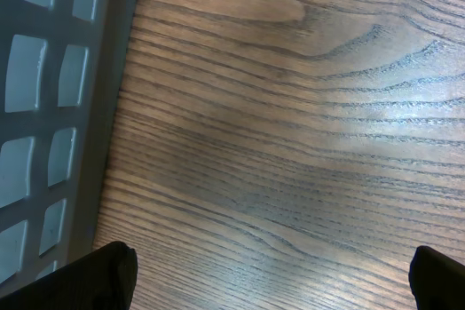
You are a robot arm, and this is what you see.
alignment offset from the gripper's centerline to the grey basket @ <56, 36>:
Left 0.08 meters and up 0.07 meters.
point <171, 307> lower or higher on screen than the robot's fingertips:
Lower.
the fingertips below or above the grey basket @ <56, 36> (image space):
Below.
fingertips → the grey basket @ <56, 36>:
0.11 meters.
